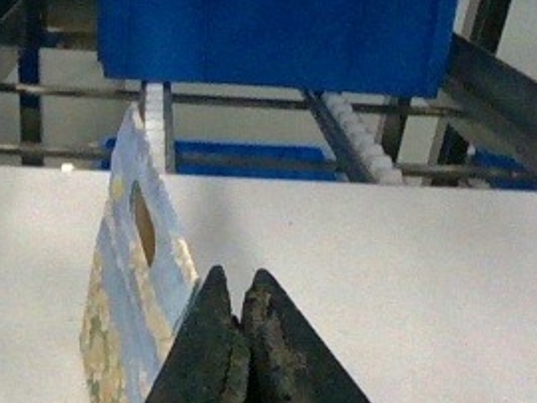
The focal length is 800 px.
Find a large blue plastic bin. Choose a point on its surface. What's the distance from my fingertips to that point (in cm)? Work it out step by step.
Where the fingertips would meet: pixel (237, 285), depth ≈ 10.1 cm
Large blue plastic bin: pixel (197, 6), depth ≈ 98.8 cm
Ahead = object depth - fingertip depth = 98.8 - 10.1 = 88.7 cm
Right of the fingertips ≈ 2.9 cm
Down from the fingertips ≈ -14.6 cm
Distance = √(ahead² + right² + down²) = √(88.7² + 2.9² + (-14.6)²) = 89.9 cm
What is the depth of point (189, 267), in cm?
29.0
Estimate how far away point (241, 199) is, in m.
0.585
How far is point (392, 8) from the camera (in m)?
0.989
